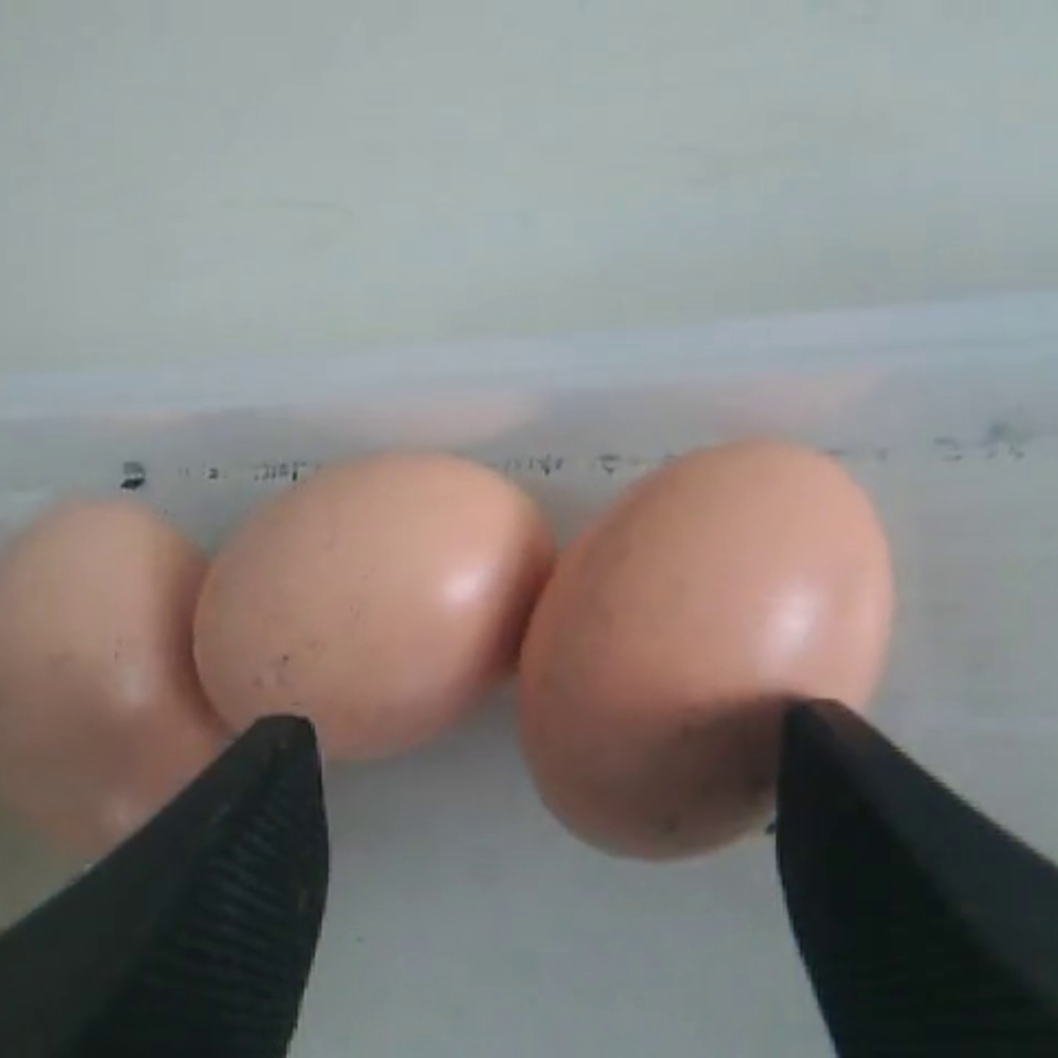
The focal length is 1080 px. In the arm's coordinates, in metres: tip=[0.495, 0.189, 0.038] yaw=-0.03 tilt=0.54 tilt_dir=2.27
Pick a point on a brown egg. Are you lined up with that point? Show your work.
Brown egg: pixel (730, 594)
Spot straight below the gripper: (580, 769)
Gap right in the picture ≈ 0.018 m
Gap up in the picture ≈ 0.022 m
Picture right, in the arm's axes = (cos(yaw), sin(yaw)) = (cos(-0.03), sin(-0.03)) = (1.000, -0.030)
Picture up, in the arm's axes = (-sin(yaw), cos(yaw)) = (0.030, 1.000)
Move = gap right * picture right + gap up * picture up = 0.018 * (1.000, -0.030) + 0.022 * (0.030, 1.000) = (0.019, 0.021) m
New position = tip + move = (0.495, 0.189) + (0.019, 0.021) = (0.514, 0.210) m
Length of the move = sqrt(0.019^2 + 0.021^2) = 0.028 m
Lined up (within 0.02 m)? 0.028 >= 0.02, so no
